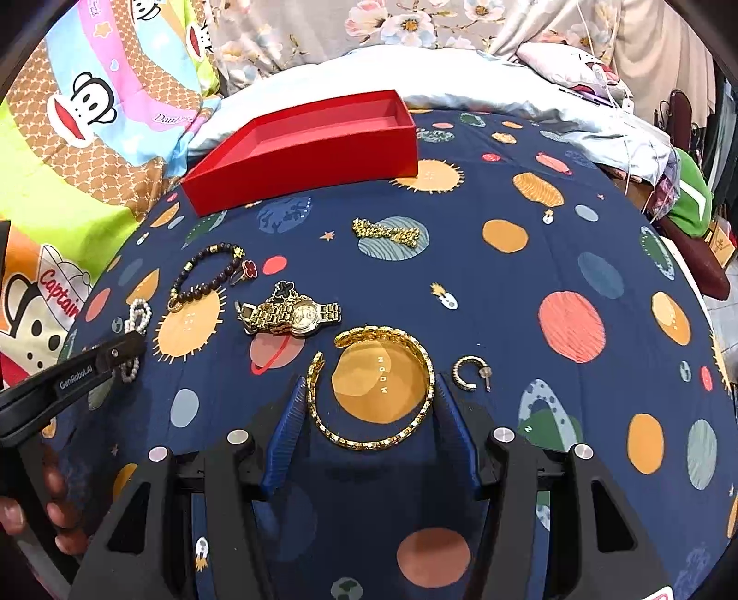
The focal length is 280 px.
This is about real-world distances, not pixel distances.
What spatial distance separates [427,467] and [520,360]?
71 millimetres

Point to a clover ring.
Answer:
(246, 269)

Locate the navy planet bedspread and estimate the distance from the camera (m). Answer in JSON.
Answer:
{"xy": [531, 285], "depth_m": 0.156}

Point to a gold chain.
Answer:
[387,230]

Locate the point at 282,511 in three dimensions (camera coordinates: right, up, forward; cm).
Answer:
(-4.0, -9.1, 10.2)

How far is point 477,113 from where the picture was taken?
0.379m

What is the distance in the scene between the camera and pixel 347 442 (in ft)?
0.384

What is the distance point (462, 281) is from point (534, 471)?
0.408ft

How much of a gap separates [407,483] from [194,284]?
8.27 inches

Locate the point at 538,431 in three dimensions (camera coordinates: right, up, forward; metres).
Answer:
(0.078, -0.056, 0.108)

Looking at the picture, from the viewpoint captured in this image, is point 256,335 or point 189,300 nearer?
point 256,335

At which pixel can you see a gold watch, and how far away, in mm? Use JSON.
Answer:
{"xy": [296, 314], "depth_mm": 161}

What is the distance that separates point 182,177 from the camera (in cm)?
41.8

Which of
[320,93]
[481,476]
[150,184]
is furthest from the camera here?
[320,93]

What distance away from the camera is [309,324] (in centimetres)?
15.6

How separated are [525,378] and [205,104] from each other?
0.948m

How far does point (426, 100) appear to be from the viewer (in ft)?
1.252

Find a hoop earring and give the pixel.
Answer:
(465, 369)

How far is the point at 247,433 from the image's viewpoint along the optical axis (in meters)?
0.073

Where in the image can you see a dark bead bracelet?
(203, 285)

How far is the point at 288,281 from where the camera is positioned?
0.186 meters

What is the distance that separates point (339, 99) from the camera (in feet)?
1.174

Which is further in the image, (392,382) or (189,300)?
(189,300)
